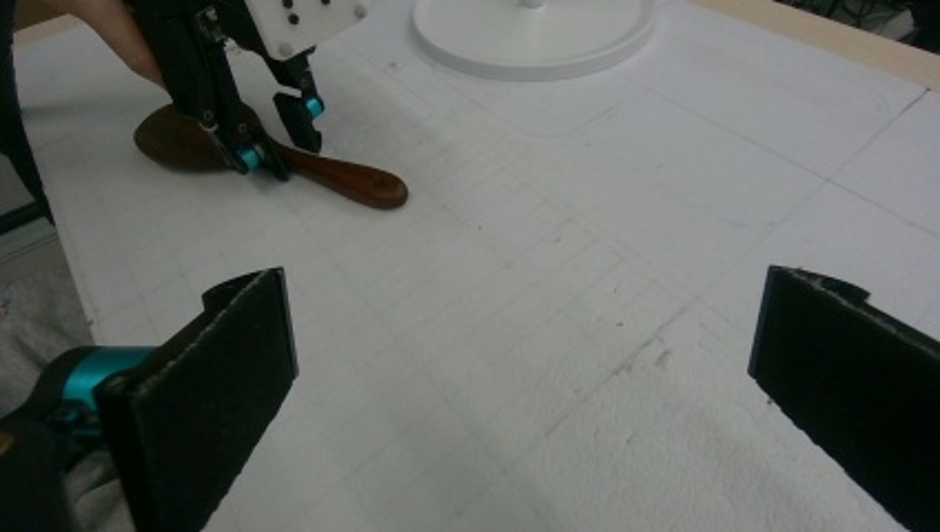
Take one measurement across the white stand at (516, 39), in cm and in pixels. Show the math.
Physical size ≈ 17.4 cm
Edge pixels: (422, 39), (644, 39)
Apparent size = 644 - 422 = 222 px
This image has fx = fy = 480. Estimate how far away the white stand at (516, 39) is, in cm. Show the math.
Depth = focal length × physical size / apparent size = 480 × 17.4 / 222 = 37.6 cm
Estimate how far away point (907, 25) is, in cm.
133.4
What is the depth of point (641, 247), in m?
0.258
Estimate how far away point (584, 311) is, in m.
0.237
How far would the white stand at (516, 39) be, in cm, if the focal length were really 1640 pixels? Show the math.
Depth = focal length × physical size / apparent size = 1640 × 17.4 / 222 = 128.5 cm
